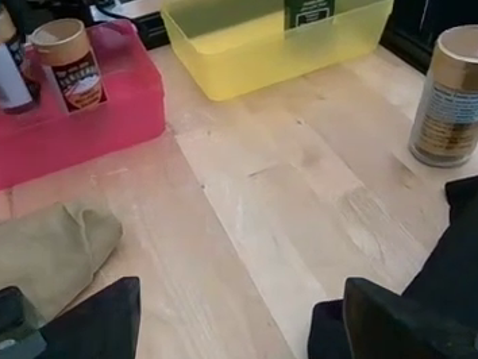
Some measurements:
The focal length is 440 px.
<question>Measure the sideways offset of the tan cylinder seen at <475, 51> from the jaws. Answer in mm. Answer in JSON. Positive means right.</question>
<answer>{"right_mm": 206}</answer>
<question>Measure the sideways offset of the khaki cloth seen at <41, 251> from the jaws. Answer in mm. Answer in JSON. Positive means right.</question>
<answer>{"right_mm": -146}</answer>
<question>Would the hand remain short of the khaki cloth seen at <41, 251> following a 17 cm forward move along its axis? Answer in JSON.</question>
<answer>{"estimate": true}</answer>
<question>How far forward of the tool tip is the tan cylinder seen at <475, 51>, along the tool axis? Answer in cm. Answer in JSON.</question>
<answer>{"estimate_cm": 27.4}</answer>
